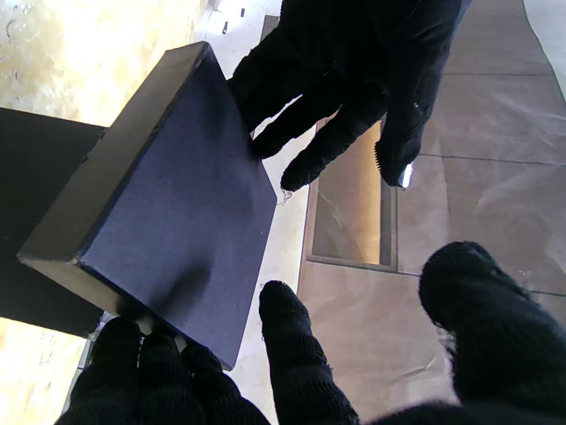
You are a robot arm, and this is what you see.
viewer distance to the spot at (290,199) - 61 cm
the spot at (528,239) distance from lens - 55 cm
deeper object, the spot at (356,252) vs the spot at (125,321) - the spot at (356,252)
